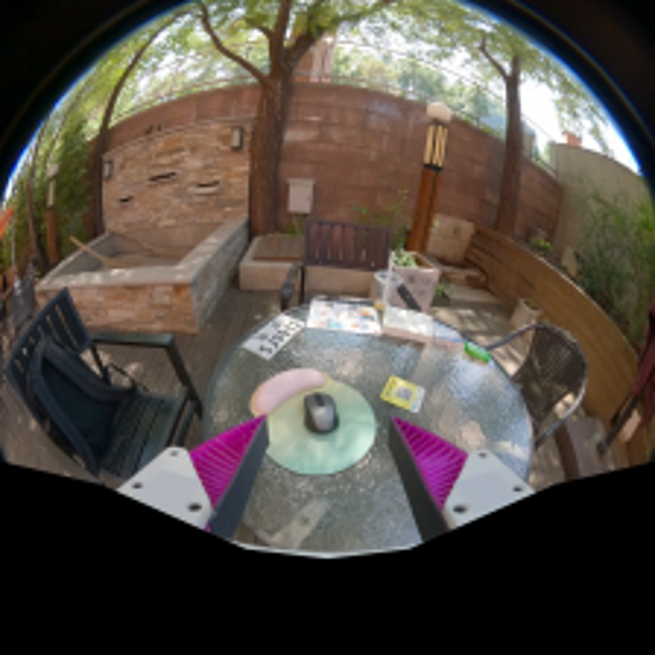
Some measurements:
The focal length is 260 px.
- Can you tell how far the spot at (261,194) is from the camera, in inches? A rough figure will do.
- Its depth is about 109 inches.
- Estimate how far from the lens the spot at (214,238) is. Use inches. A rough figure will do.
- That's 88 inches.
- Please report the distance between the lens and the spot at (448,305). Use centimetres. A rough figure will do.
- About 255 centimetres.
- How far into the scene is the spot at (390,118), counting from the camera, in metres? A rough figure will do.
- Depth: 2.49 metres.
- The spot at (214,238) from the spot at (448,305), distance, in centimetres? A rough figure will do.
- Roughly 252 centimetres.
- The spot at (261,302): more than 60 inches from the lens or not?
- Yes
